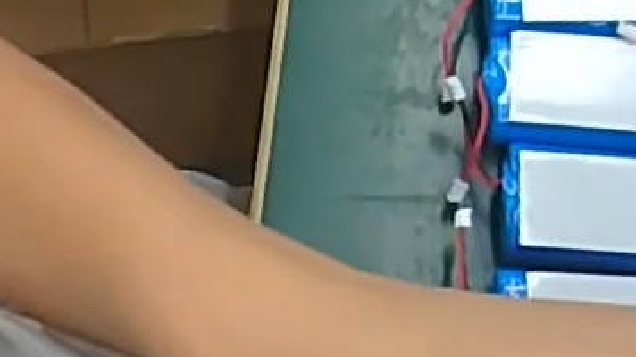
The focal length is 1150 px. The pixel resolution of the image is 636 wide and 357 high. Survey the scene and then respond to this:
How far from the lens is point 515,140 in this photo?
36.3 centimetres

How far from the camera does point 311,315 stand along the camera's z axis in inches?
9.03

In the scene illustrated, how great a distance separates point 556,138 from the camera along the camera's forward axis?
35.8 centimetres

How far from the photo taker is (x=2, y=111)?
295 mm

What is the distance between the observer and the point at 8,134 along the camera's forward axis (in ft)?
0.957

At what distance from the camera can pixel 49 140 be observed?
0.291 meters

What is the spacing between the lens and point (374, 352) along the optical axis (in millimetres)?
218

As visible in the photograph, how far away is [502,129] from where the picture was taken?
14.36 inches
